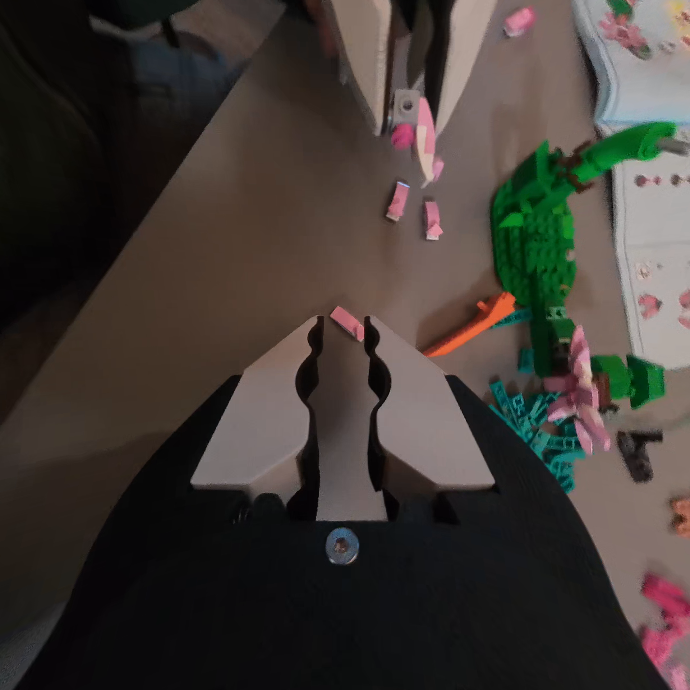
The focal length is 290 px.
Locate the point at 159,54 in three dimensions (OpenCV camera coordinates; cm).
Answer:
(-16.1, -25.2, 25.2)

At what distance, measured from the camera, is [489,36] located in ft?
0.688

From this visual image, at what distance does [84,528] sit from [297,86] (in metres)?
0.273

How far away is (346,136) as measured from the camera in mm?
184

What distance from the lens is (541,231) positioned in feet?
0.637

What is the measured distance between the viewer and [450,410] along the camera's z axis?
8.2cm

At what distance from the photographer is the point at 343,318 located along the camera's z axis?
0.172 meters

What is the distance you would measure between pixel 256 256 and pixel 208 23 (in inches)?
46.45

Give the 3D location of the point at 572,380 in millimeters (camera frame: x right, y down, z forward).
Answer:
(118, 18, 151)

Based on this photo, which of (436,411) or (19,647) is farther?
(19,647)

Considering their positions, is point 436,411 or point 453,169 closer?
point 436,411

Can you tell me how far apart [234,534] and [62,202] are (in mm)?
233

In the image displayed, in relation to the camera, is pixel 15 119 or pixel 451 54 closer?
pixel 451 54

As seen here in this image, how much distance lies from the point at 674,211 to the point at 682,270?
0.046m

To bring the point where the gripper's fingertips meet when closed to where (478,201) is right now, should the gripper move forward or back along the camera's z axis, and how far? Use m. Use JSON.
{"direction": "forward", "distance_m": 0.047}

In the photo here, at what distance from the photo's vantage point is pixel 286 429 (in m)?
0.077

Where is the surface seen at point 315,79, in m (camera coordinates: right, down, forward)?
(-0.018, -0.167, 0.182)

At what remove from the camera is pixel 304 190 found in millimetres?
177

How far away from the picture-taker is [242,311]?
0.166m

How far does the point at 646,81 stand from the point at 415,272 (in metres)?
0.237

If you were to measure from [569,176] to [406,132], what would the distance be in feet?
0.452

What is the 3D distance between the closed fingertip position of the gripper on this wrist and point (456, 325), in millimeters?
83

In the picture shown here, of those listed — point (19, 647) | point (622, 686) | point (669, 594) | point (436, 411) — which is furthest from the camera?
point (669, 594)

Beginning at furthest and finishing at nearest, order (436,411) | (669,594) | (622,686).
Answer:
1. (669,594)
2. (436,411)
3. (622,686)

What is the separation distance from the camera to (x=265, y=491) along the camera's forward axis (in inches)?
2.57

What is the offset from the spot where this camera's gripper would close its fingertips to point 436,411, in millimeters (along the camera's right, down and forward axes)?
(26, 32, -72)

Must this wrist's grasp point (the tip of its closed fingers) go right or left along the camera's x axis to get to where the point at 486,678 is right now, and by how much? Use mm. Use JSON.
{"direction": "right", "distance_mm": 19}
